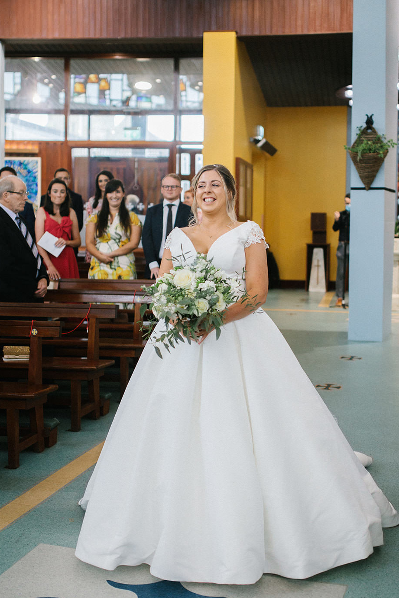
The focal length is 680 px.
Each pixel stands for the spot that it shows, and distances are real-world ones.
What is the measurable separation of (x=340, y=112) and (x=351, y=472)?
13930 mm

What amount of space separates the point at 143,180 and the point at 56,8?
325 centimetres

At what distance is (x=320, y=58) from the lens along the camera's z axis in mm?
12669

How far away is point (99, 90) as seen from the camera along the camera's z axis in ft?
41.4

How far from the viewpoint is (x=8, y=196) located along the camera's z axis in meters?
4.72

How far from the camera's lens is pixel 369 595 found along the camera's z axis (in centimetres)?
230

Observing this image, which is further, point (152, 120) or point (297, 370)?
point (152, 120)

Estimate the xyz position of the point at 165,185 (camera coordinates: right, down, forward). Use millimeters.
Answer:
(-317, -1050, 6286)

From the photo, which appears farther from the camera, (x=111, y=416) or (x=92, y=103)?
(x=92, y=103)

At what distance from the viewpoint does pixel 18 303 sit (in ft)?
15.3

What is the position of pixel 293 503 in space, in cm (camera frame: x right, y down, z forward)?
(34, 73, 241)

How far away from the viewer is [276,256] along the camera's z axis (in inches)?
621

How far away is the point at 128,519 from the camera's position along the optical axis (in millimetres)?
2426

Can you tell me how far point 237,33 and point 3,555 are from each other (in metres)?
10.4

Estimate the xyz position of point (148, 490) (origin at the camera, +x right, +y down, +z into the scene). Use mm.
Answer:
(-185, 698, 2460)

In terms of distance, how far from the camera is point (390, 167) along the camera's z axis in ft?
27.2

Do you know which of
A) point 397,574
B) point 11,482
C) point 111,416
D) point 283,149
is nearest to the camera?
point 397,574

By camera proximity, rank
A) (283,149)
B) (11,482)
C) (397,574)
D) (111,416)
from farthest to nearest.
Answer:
(283,149)
(111,416)
(11,482)
(397,574)

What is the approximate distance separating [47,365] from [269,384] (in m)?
2.12

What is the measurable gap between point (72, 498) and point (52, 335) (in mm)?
1080

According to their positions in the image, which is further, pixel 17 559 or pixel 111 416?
pixel 111 416

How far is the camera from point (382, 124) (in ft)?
26.2

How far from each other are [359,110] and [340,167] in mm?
7510
